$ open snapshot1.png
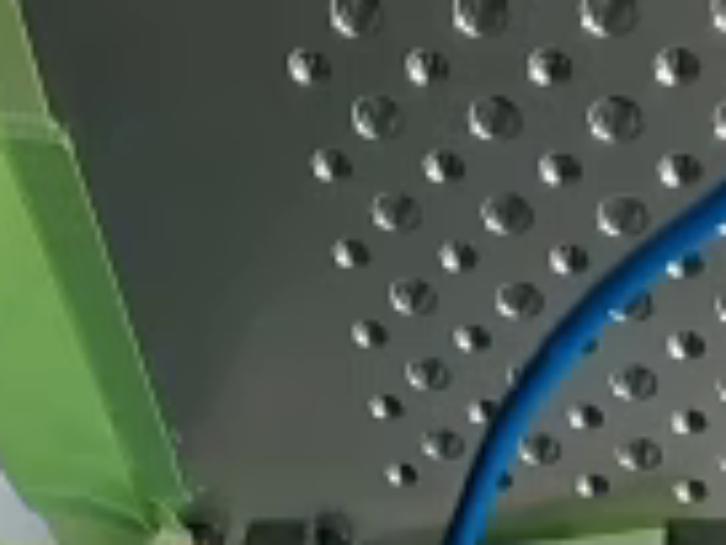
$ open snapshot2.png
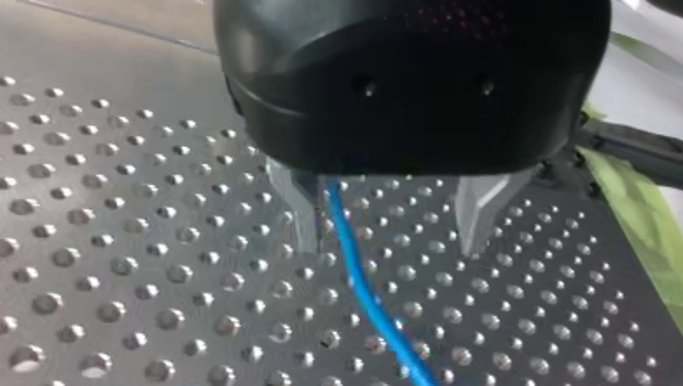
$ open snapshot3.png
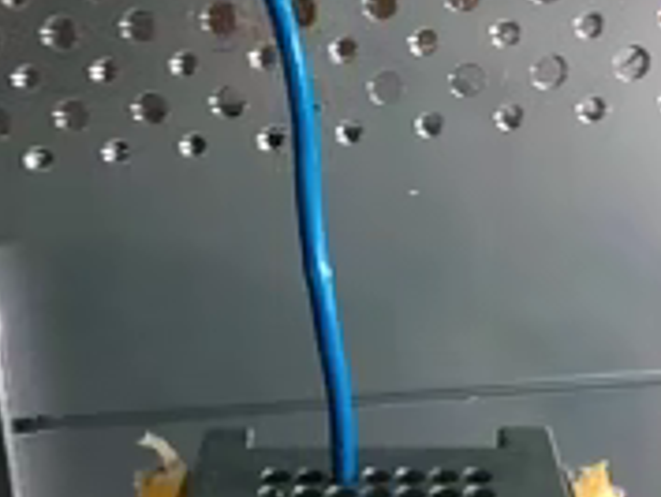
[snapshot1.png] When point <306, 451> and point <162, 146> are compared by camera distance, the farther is point <306, 451>.
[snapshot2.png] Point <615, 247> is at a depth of 31.9 cm.
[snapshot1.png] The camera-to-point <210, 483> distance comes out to 35.8 cm.
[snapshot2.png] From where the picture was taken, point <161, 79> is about 28.4 cm away.
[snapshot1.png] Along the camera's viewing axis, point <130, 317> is 32.7 cm out.
